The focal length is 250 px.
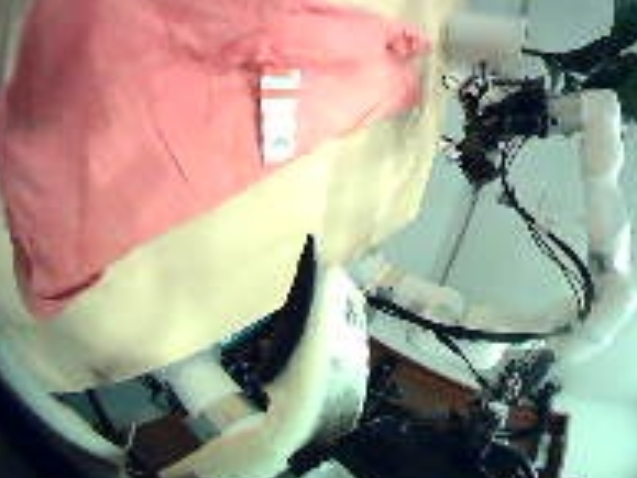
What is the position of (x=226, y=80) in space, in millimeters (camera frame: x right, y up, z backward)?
(-87, 125, -185)

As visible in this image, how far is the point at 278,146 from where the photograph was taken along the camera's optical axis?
23.3 cm

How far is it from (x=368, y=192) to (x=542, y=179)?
96.8cm

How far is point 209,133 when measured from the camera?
0.20 m

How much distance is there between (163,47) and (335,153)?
10.88 inches

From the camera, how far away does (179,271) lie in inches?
11.30

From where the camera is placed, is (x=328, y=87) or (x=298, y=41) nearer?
(x=298, y=41)

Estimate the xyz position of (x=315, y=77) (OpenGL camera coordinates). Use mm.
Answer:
(-11, 174, -240)

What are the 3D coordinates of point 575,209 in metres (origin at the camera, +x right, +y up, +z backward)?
(1.150, 0.006, -0.786)

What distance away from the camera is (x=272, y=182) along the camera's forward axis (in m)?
0.32

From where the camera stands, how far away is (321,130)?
291 mm

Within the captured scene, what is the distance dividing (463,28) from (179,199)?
0.69 metres

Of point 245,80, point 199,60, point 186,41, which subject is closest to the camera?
point 186,41

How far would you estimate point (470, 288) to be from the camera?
133.1 cm

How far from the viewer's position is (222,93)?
0.19 metres

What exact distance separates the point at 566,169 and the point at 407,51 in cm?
106.4

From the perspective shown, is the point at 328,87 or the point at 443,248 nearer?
the point at 328,87

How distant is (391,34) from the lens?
0.24 meters

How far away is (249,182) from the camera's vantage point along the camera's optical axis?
239 mm

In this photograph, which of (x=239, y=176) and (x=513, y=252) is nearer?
(x=239, y=176)

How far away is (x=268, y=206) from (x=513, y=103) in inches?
15.54

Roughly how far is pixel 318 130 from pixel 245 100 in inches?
4.25

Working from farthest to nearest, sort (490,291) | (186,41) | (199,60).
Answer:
(490,291) → (199,60) → (186,41)
